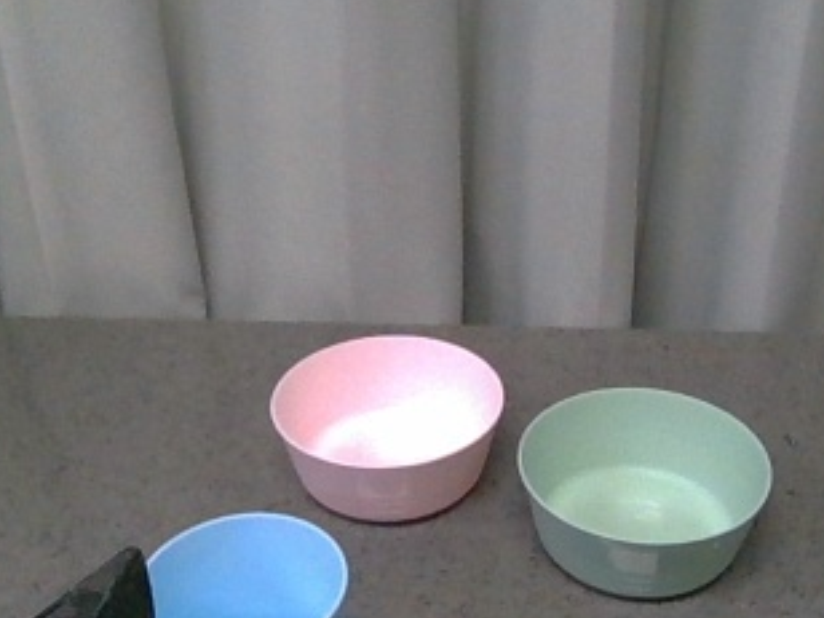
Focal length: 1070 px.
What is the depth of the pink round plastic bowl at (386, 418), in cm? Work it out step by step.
True span: about 11.2 cm
Opposite edges: (276, 428), (493, 428)
Span in pixels = 493 - 276 = 217 px
Distance from the camera = focal length * true span / span in pixels = 1070 * 11.2 / 217 = 55.2 cm
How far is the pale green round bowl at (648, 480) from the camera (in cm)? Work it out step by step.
True span: about 11.3 cm
Opposite edges: (528, 493), (766, 493)
Span in pixels = 766 - 528 = 238 px
Distance from the camera = focal length * true span / span in pixels = 1070 * 11.3 / 238 = 50.8 cm
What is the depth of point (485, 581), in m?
0.50
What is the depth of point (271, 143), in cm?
65.0
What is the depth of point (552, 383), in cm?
64.8
